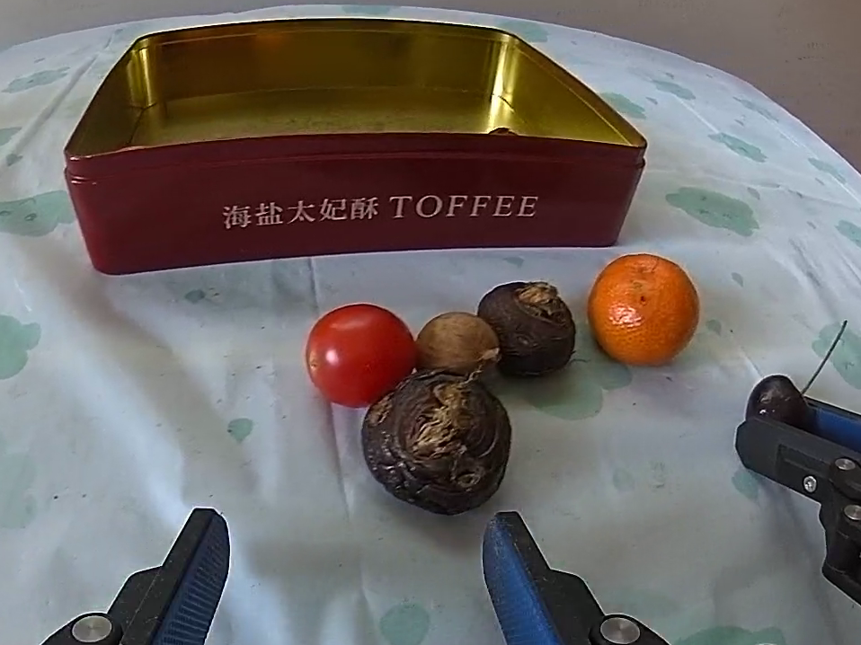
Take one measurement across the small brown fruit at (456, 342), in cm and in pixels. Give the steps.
True size ≈ 2.5 cm
Edges: (415, 342), (499, 342)
Size in pixels = 499 - 415 = 84 px
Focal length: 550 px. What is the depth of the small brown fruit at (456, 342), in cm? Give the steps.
Depth = focal length × true size / size in pixels = 550 × 2.5 / 84 = 16.4 cm
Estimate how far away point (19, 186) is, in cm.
24.6
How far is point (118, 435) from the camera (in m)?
0.153
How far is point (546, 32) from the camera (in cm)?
47.4
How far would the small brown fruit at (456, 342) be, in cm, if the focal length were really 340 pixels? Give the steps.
Depth = focal length × true size / size in pixels = 340 × 2.5 / 84 = 10.1 cm
